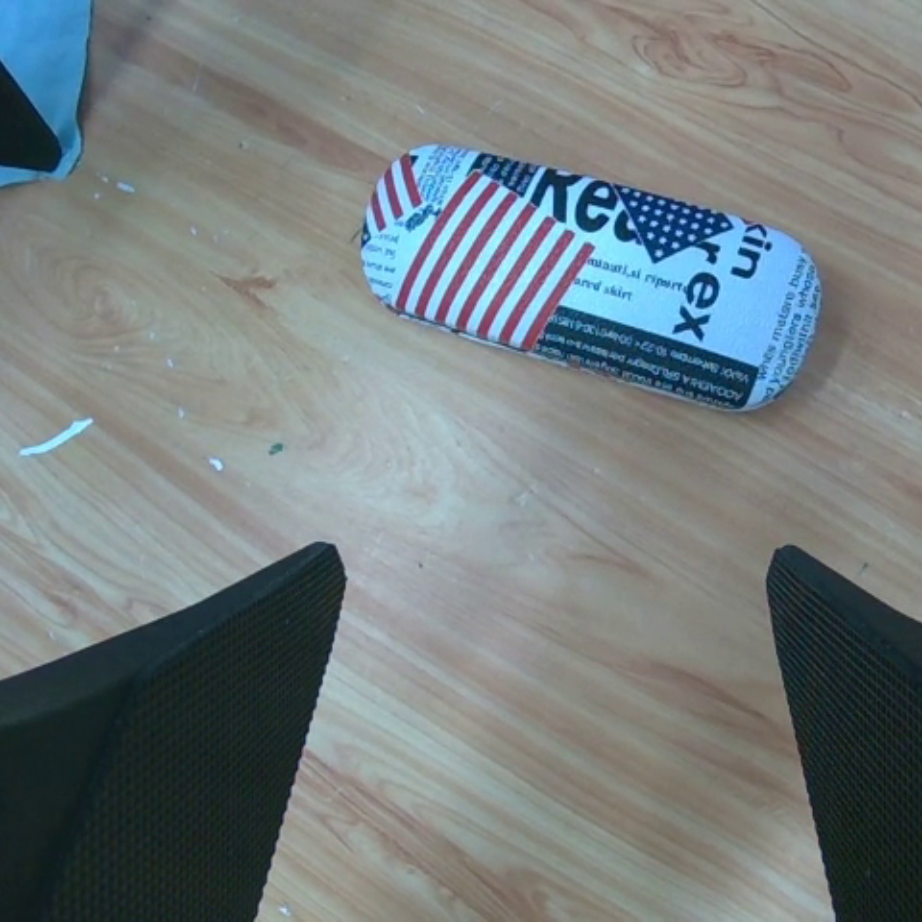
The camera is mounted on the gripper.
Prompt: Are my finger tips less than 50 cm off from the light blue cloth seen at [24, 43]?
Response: Yes.

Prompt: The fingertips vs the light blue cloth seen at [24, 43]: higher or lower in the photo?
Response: Lower.

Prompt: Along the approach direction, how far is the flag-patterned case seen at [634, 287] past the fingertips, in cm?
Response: Roughly 13 cm.

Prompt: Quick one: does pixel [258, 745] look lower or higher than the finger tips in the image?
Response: Lower.

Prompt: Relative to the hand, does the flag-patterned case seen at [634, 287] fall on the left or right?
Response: Right.

